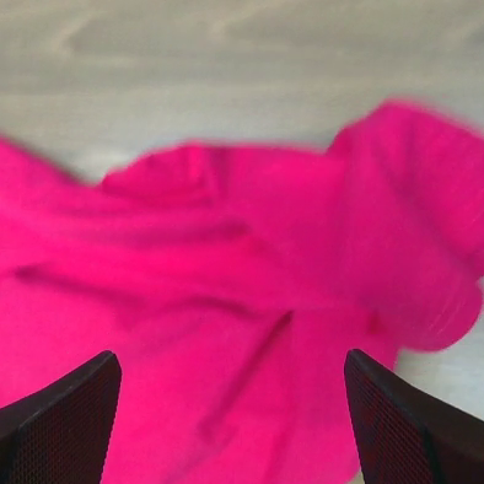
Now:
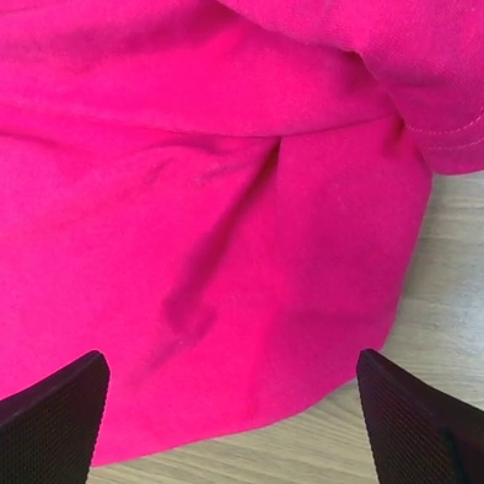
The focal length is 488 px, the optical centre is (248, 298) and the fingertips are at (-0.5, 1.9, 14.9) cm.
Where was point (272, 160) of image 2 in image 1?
[284, 322]
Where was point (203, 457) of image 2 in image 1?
out of view
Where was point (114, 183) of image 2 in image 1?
[160, 331]
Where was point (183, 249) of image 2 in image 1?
[215, 383]
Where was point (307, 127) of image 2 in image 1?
[312, 306]
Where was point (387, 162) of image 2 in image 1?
[369, 334]
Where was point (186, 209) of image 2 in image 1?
[217, 353]
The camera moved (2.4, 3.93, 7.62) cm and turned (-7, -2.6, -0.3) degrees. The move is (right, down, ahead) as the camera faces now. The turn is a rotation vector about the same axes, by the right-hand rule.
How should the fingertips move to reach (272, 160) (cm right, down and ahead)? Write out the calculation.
Same point in image 1: (284, 322)
Lens distortion: small
Without the rotation = (284, 322) rotated by (7, 2.6, 0.3) degrees = (306, 263)
Shift in y = 263 − 160 = 103 px
Pixels from centre = 263 − 298 = -35 px
Depth = (focal length × move down − pixels from centre × move ahead) / shift = (488 × 3.93 − (-35) × 7.62) / 103 = (1917.84 − (-266.7)) / 103 = 2184.54 / 103 = 21.2 cm
Right of the camera = (x − centre x) × depth / focal length = (272 − 248) × 21.2 / 488 = 1.0 cm
Down from the camera = (y − centre y) × depth / focal length = (160 − 298) × 21.2 / 488 = -6.0 cm
Offset = (right, down, depth) − fingertips = (1.0, -6.0, 21.2) − (-0.5, 1.9, 14.9) = (1.5, -7.9, 6.3) cm
Would closing now pinch that exact spot? no
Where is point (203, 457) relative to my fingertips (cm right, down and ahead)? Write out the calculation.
Same point in image 1: out of view, so can't triangulate
Depth ≈ 28.3 cm
Right of the camera = (x − centre x) × depth / focal length = (203 − 248) × 28.3 / 488 = -2.6 cm
Down from the camera = (y − centre y) × depth / focal length = (457 − 298) × 28.3 / 488 = 9.2 cm
Offset = (right, down, depth) − fingertips = (-2.6, 9.2, 28.3) − (-0.5, 1.9, 14.9) = (-2.1, 7.3, 13.4) cm
Would closing now pinch that exact spot? no
